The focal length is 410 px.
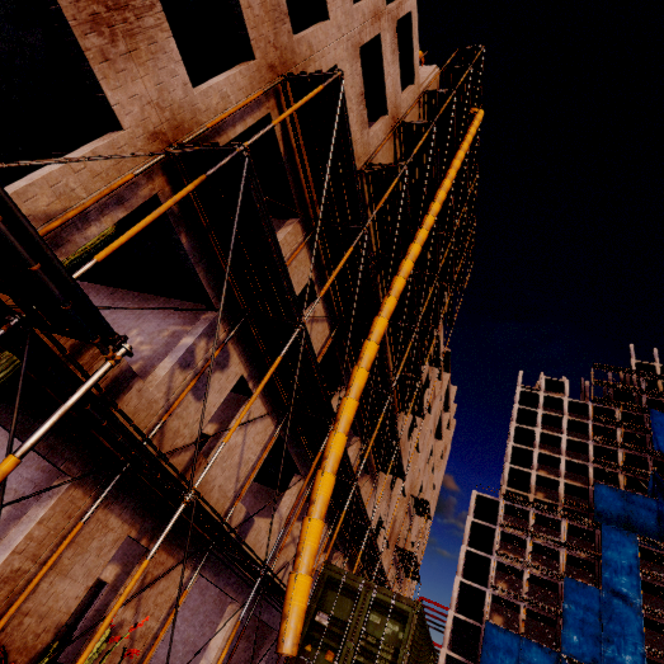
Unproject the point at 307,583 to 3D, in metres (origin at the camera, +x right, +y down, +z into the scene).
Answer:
(-0.44, 4.69, 7.96)

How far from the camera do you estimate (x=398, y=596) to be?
383 inches

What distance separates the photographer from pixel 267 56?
8.96 meters

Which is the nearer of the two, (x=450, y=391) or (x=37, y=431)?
(x=37, y=431)

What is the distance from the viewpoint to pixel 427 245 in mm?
20682

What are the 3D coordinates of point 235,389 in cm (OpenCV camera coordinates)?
(-302, 175, 1298)

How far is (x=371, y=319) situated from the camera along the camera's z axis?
14299 mm

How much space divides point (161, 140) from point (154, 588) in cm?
904

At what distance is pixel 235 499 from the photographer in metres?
11.2

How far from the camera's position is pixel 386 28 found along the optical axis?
14484 millimetres

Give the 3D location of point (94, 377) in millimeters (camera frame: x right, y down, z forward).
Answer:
(-1826, 341, 3187)

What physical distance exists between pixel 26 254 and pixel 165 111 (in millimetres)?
5592

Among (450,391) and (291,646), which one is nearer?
(291,646)

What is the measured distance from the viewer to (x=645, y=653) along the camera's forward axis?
4602cm

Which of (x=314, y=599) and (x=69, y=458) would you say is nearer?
(x=69, y=458)

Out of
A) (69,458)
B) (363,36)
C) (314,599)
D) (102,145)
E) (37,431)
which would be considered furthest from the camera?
(363,36)

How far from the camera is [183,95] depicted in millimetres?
7186

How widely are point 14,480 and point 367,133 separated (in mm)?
14108

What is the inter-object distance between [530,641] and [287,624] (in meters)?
56.1

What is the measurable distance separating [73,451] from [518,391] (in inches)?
3200

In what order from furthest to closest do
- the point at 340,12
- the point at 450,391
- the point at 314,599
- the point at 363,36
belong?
the point at 450,391, the point at 363,36, the point at 340,12, the point at 314,599

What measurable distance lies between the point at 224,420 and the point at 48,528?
6063 mm

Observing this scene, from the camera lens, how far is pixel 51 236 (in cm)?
572
